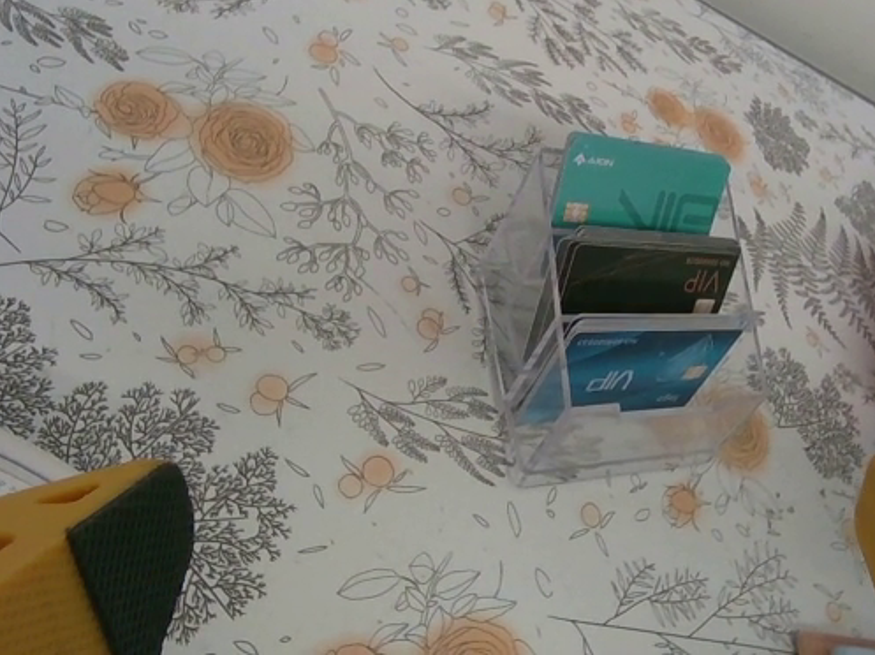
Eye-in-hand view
Sideways distance, fingertips to the teal credit card at [617, 180]?
A. left 0.041 m B. right 0.041 m
=> B
Is the card holder at [536, 407] at a distance of less than 0.13 m from the tips of the gripper fingers?
A. No B. Yes
=> A
depth of the teal credit card at [617, 180]
A. 0.536 m B. 0.283 m
=> B
